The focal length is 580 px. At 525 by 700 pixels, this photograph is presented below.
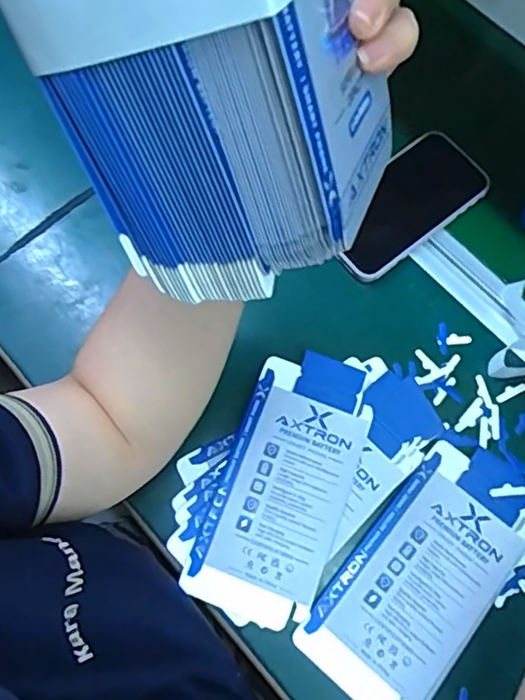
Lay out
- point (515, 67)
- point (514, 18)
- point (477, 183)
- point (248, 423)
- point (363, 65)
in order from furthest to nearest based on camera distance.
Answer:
point (515, 67) → point (477, 183) → point (248, 423) → point (514, 18) → point (363, 65)

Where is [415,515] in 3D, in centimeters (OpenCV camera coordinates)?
(10.9, 11.7, 41.7)

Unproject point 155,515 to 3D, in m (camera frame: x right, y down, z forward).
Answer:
(-0.076, 0.118, 0.415)

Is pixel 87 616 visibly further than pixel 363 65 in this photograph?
Yes

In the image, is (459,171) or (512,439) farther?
(459,171)

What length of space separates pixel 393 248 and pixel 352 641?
0.294 m

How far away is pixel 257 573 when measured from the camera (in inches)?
15.68

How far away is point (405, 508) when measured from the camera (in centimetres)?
41.8

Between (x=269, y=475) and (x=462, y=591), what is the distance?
0.152 m

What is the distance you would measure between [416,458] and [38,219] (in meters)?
0.358

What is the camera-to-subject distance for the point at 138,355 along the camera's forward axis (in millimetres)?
359

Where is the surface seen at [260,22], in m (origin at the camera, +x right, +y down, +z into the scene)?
(0.000, -0.080, 0.142)

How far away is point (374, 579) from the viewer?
40.4 centimetres

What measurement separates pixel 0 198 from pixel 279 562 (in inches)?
14.61

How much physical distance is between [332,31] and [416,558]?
34.5 centimetres

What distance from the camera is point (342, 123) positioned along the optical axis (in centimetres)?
18.7

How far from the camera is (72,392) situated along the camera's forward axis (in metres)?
0.358

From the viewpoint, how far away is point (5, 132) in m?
0.504

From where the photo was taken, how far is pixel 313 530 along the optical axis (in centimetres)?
40.8

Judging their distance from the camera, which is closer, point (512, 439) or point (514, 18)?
point (514, 18)

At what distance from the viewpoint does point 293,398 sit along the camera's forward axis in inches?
17.11

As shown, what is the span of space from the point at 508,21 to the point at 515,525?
322mm

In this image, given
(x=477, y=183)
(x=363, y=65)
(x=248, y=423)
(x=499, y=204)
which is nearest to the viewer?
(x=363, y=65)
